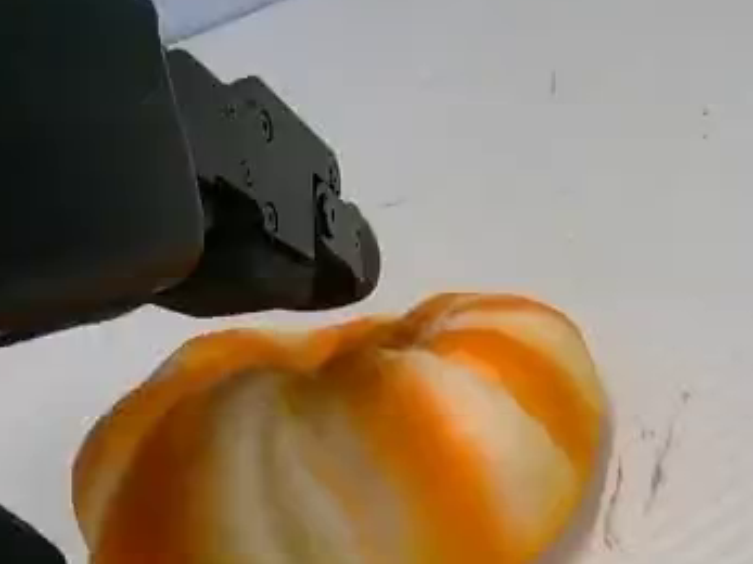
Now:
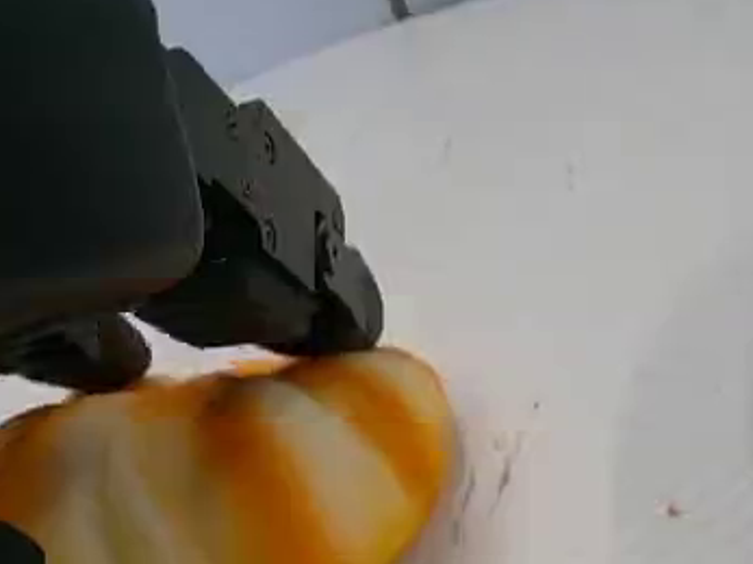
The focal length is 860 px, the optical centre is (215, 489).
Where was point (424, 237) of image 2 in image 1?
[541, 185]
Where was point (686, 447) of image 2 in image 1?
out of view
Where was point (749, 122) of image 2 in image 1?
out of view
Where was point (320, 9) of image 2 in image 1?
out of view
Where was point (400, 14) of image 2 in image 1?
out of view
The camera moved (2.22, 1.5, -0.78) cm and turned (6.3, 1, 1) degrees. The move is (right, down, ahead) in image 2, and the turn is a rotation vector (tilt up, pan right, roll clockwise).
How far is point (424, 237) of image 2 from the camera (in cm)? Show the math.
Same point in image 1: (541, 185)
Lens distortion: small
With the camera's turn undone = (541, 185) rotated by (-6.3, -1, -1) degrees = (510, 284)
Parallax in x = 510 − 424 = 86 px
Pixels from centre = 510 − 215 = 295 px
Depth = (focal length × move right − pixels from centre × move ahead) ÷ parallax = (860 × 2.22 − 295 × (-0.78)) ÷ 86 = (1909.2 − (-230.1)) ÷ 86 = 2139.3 ÷ 86 = 24.9 cm
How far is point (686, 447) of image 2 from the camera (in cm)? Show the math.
Same point in image 1: out of view, so can't triangulate
Depth by eye ≈ 14.6 cm
